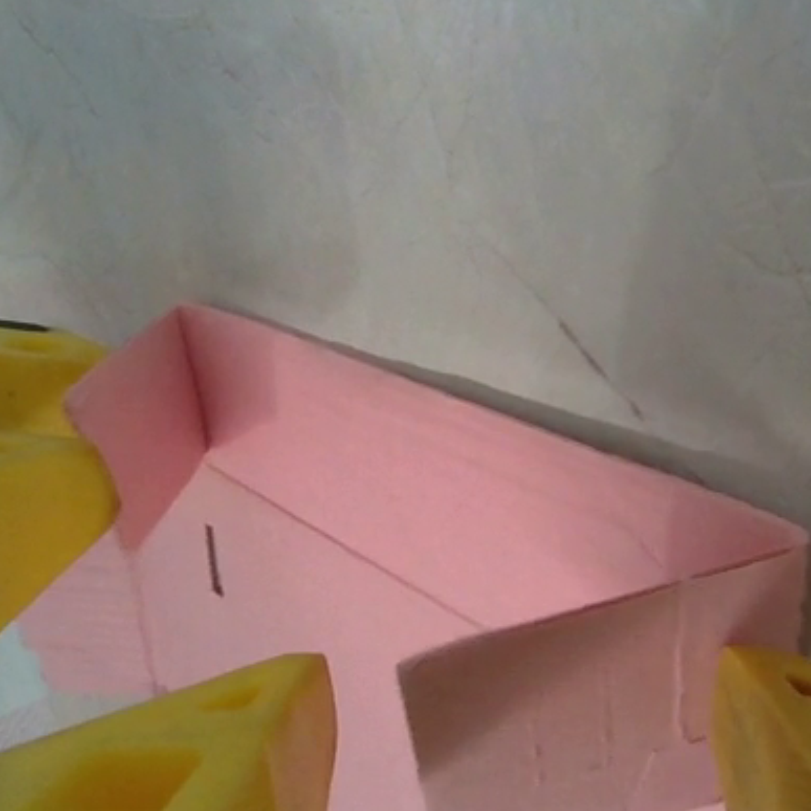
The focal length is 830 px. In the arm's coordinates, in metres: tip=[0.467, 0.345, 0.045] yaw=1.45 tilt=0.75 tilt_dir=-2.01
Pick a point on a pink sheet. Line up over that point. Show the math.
Pink sheet: at (520, 598)
Spot straight below the gripper: (520, 696)
Gap right in the picture ≈ -0.023 m
Gap up in the picture ≈ -0.007 m (measured in the arm's xy plane; from this camera angle, the point appears above the landing spot)
Picture right, in the arm's axes = (cos(yaw), sin(yaw)) = (cos(1.45), sin(1.45)) = (0.121, 0.993)
Picture up, in the arm's axes = (-sin(yaw), cos(yaw)) = (-0.993, 0.121)
Move = gap right · picture right + gap up · picture up = -0.023 · (0.121, 0.993) + (-0.007) · (-0.993, 0.121) = (0.004, -0.024) m
Target = tip + move = (0.467, 0.345) + (0.004, -0.024) = (0.471, 0.321) m
Distance to move = √(0.004² + (-0.024)²) = 0.024 m
Lined up already (within 0.02 m)? 0.024 ≥ 0.02, so no
